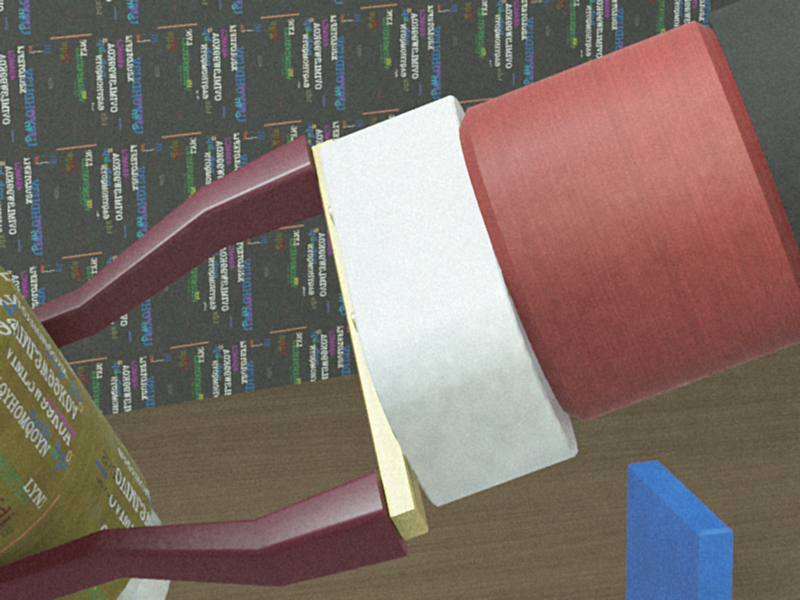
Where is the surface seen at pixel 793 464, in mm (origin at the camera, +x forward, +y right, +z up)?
(3637, 562, -235)

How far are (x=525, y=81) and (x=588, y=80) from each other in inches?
139.47

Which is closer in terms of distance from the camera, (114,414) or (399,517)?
(399,517)

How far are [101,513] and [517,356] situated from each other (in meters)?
0.107

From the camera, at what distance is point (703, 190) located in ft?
1.676

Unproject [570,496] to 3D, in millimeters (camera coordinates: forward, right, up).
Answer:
(3527, 236, -272)

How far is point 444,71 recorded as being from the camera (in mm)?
3988

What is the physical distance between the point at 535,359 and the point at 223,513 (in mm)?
2986

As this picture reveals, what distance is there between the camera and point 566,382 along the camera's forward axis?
20.72 inches

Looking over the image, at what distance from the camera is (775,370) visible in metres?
4.046

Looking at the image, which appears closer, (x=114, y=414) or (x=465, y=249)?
(x=465, y=249)

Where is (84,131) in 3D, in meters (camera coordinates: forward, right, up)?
(3.751, -0.464, 0.248)

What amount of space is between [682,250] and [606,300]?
0.018 metres

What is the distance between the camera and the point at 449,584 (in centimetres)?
323.6

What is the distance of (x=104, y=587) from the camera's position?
0.563 metres

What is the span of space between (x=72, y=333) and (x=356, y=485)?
0.343 ft

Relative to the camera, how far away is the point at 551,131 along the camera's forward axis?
0.523 metres

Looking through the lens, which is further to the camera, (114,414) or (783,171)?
(114,414)

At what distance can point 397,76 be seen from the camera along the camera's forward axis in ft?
12.974

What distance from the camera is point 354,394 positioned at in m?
3.960

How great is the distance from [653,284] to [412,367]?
0.052 metres
